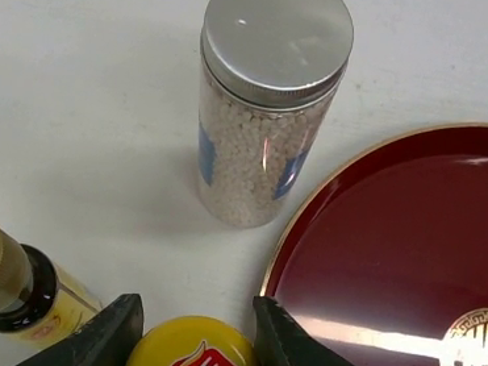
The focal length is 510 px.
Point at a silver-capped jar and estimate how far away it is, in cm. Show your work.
Location: (279, 29)
Edges: (202, 78), (324, 115)
Size in the image = √((324 - 202)² + (115 - 78)²) = 127 px
Real size ≈ 5.2 cm
Distance = focal length · real size / size in the image = 510 · 5.2 / 127 = 20.9 cm
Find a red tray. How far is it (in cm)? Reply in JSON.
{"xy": [466, 257], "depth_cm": 32.6}
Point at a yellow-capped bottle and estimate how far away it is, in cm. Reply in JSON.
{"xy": [19, 295], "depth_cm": 18.4}
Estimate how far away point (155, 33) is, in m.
0.365
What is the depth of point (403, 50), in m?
0.371
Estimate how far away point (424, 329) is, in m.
0.312
